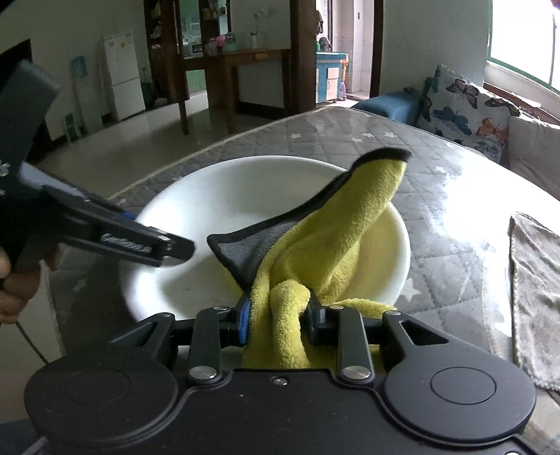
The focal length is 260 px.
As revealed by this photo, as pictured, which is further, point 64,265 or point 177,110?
point 177,110

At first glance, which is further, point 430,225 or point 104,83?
point 104,83

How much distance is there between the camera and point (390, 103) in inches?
45.09

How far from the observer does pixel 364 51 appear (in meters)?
3.23

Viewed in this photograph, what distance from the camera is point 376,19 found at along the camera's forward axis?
1.34m

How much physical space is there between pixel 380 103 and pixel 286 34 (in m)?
1.40

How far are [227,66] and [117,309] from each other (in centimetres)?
188.6

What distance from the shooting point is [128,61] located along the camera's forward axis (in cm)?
273.4

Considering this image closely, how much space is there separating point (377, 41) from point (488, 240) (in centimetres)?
194.0

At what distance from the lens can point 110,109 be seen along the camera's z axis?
10.115 ft

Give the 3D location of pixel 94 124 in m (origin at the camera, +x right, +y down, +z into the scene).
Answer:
(-2.866, -1.662, 3.033)

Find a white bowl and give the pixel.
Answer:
(217, 195)

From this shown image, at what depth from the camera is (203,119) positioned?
2.73 m

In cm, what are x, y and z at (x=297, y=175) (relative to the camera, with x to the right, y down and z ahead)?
(1.8, -6.0, 27.2)

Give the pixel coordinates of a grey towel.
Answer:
[535,298]

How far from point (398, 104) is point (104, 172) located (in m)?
2.34

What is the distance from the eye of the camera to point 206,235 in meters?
0.24

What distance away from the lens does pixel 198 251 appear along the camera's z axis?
0.23m

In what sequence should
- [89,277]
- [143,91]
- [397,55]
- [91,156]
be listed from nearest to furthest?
1. [89,277]
2. [397,55]
3. [91,156]
4. [143,91]
